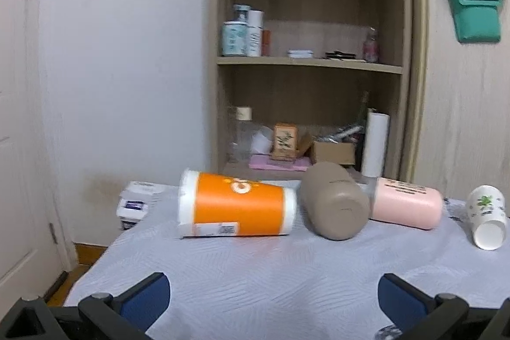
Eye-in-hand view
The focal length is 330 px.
<question>To get to the white box at <136, 203>, which way along the depth axis does the orange paper cup move, closer to the camera or farther from it?</question>
<answer>Farther.</answer>
<question>In the frame, is the white box at <136, 203> to the right or to the left of the taupe tumbler?</question>
<answer>Left.</answer>
<question>relative to the camera, is the pink bottle farther or closer than the white box at <136, 203>?</question>
<answer>Closer.</answer>
<question>Is the taupe tumbler narrow enough for gripper fingers that max out at 0.1m? Write 1 for yes and 0 for no.</question>
<answer>1</answer>
<question>Would a 0.05m gap between the fingers be too small for the orange paper cup? Write 1 for yes and 0 for no.</question>
<answer>1</answer>
<question>The white box at <136, 203> is where the taupe tumbler needs to go. Does it have to move closer to the camera or farther from the camera?</question>
<answer>Farther.</answer>
<question>If you use the taupe tumbler as a reference, is the orange paper cup on the left or the right in the photo?</question>
<answer>Left.</answer>
